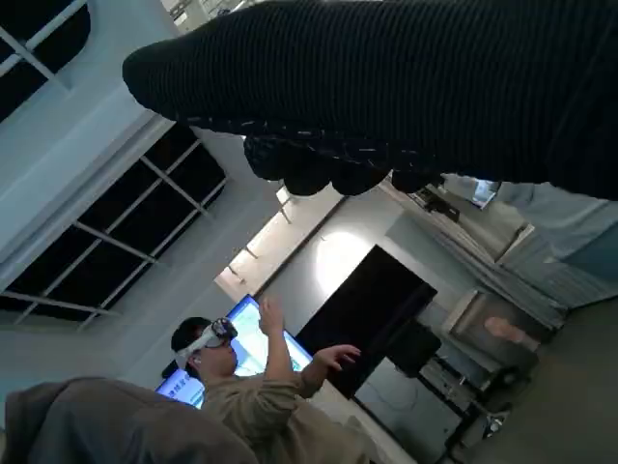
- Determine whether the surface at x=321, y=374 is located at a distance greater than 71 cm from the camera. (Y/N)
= Y
